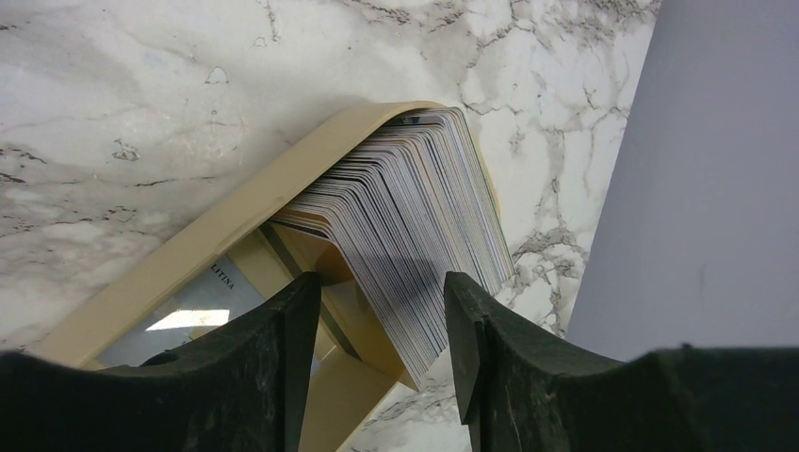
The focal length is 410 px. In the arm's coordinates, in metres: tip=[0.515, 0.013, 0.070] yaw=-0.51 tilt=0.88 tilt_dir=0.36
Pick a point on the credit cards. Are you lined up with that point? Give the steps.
Credit cards: at (415, 226)
Going straight down, the gripper lands at: (383, 279)
Error right in the picture ≈ 0.008 m
Error up in the picture ≈ 0.020 m
Picture right, in the arm's axes = (cos(yaw), sin(yaw)) = (cos(-0.51), sin(-0.51)) = (0.873, -0.488)
Picture up, in the arm's axes = (-sin(yaw), cos(yaw)) = (0.488, 0.873)
Move = error right · picture right + error up · picture up = 0.008 · (0.873, -0.488) + 0.020 · (0.488, 0.873) = (0.017, 0.014) m
Goal = tip + move = (0.515, 0.013) + (0.017, 0.014) = (0.532, 0.027) m
Distance to move = √(0.017² + 0.014²) = 0.022 m
Lined up (within 0.02 m)? 0.022 ≥ 0.02, so no
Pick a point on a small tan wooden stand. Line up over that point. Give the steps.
Small tan wooden stand: at (188, 250)
Going straight down, the gripper lands at: (383, 279)
Error right in the picture ≈ -0.059 m
Error up in the picture ≈ 0.017 m
Picture right, in the arm's axes = (cos(yaw), sin(yaw)) = (cos(-0.51), sin(-0.51)) = (0.873, -0.488)
Picture up, in the arm's axes = (-sin(yaw), cos(yaw)) = (0.488, 0.873)
Move = error right · picture right + error up · picture up = -0.059 · (0.873, -0.488) + 0.017 · (0.488, 0.873) = (-0.043, 0.044) m
Goal = tip + move = (0.515, 0.013) + (-0.043, 0.044) = (0.472, 0.057) m
Distance to move = √((-0.043)² + 0.044²) = 0.062 m
Lined up to begin with (within 0.02 m)? 0.062 ≥ 0.02, so no
